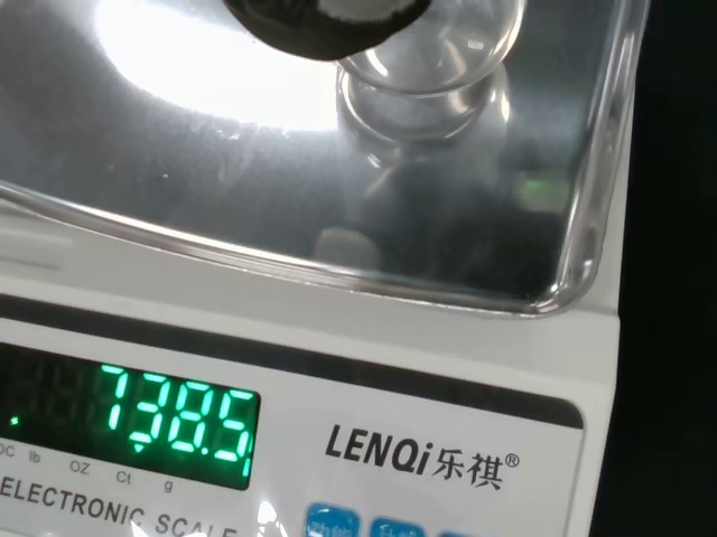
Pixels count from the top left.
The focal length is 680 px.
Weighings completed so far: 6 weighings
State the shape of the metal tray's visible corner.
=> The tray's visible corner is rounded.
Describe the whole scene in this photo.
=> A white electronic scale with a shiny metal tray on top fills most of the view, against a black background. Green digits glow on its dark display, and the brand name is printed to the right of them. A clear round container and a dark object sit at the top of the view, over the tray.
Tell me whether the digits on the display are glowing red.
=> No, the digits are glowing green.
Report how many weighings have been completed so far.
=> 6 weighings have been completed so far.
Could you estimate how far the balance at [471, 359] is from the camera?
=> 161 millimeters
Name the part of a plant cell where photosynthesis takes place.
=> The chloroplast
